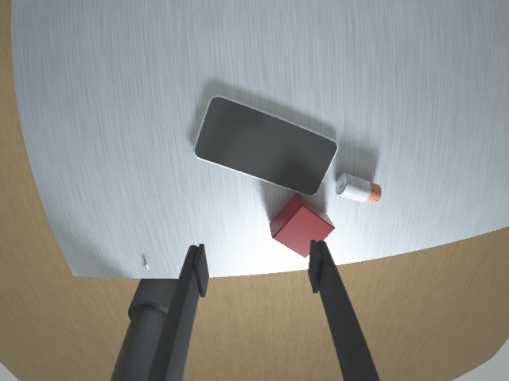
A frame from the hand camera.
**How far in the gripper's pointing direction does the block lie beyond the fingertips?**
Roughly 15.3 cm

**Distance the end effector must still advance to draw even with the phone?**
Roughly 17.7 cm

**How far away is the battery from the hand's fingertips?**
Roughly 20.4 cm

